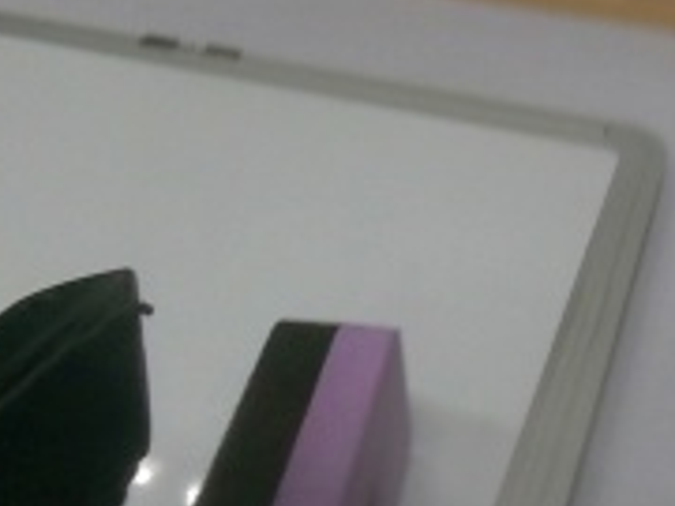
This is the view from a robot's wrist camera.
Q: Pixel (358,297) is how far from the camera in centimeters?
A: 26.1 cm
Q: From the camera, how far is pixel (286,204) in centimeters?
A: 29.9 cm
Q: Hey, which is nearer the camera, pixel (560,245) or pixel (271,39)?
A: pixel (560,245)
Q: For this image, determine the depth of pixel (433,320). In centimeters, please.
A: 25.1 cm
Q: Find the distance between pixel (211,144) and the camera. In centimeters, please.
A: 33.1 cm
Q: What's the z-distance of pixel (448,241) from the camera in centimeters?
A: 27.5 cm
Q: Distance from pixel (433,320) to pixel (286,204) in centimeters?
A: 7.8 cm
